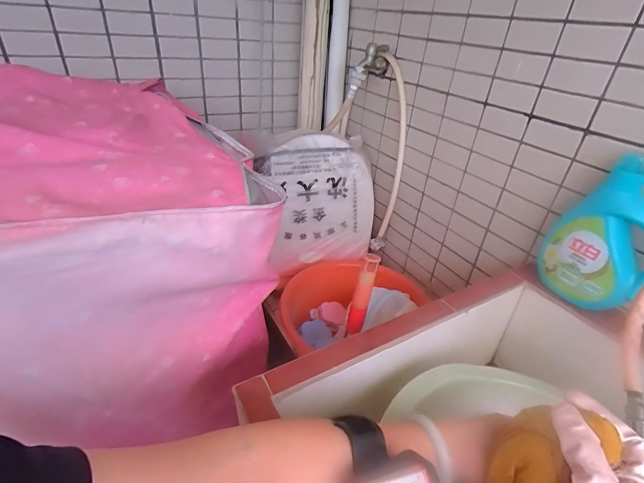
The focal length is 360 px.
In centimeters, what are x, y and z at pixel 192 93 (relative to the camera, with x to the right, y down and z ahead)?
(-34.0, -38.9, 95.6)

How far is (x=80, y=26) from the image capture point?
75.6cm

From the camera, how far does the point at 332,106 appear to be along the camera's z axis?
111.2cm

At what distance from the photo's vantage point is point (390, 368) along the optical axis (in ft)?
1.725

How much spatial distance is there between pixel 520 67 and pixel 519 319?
450mm

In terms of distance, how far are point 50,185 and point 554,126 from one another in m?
0.762

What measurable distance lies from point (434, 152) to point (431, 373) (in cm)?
54.8

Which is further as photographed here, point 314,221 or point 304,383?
point 314,221

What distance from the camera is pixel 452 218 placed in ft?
2.788

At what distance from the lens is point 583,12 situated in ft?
1.797

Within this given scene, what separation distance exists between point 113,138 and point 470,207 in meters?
0.694

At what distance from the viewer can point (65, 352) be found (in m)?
0.441

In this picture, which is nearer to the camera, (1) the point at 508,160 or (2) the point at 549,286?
(2) the point at 549,286

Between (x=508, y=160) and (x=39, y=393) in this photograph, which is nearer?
(x=39, y=393)

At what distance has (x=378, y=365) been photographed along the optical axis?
498 mm

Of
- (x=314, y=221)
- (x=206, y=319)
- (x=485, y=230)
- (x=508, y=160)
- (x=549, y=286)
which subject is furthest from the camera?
(x=314, y=221)

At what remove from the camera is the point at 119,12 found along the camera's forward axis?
2.570ft

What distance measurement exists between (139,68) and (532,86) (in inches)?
33.60

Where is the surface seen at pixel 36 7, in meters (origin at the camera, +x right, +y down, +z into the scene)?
(-0.558, -0.459, 0.712)

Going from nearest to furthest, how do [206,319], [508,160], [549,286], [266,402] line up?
[266,402]
[206,319]
[549,286]
[508,160]

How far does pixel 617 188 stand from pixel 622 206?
2.7 centimetres

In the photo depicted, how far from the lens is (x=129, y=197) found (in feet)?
1.562

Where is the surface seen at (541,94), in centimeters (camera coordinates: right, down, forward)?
(37.6, -25.2, 62.2)
